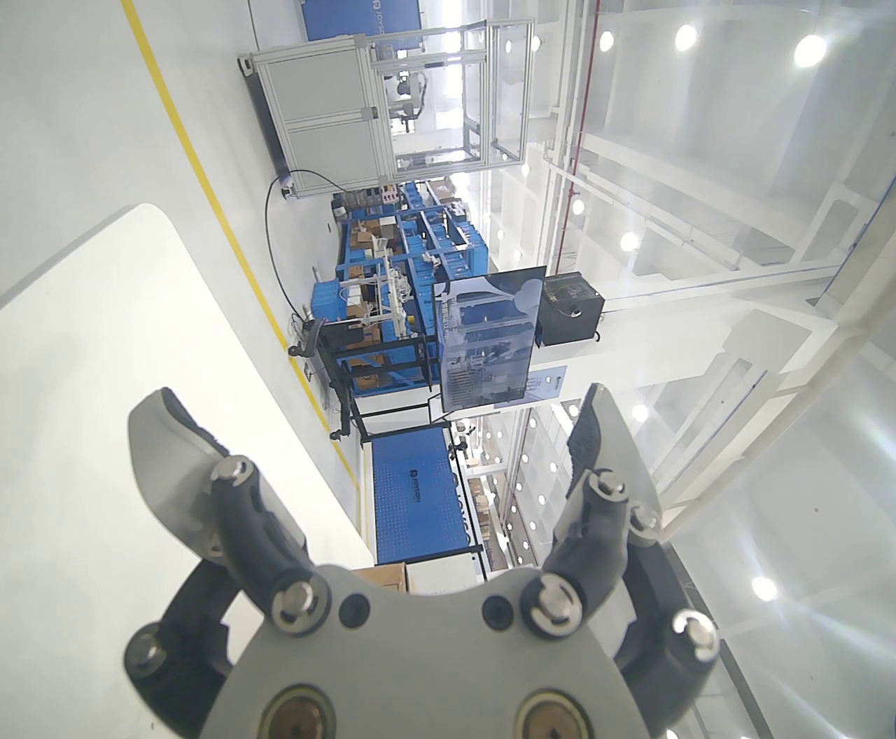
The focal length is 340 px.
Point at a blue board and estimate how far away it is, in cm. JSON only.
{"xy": [415, 496], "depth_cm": 369.8}
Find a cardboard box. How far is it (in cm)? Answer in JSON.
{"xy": [387, 576], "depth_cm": 38.1}
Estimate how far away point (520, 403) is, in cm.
406.2
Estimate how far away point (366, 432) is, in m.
4.18
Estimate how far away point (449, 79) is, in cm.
314.2
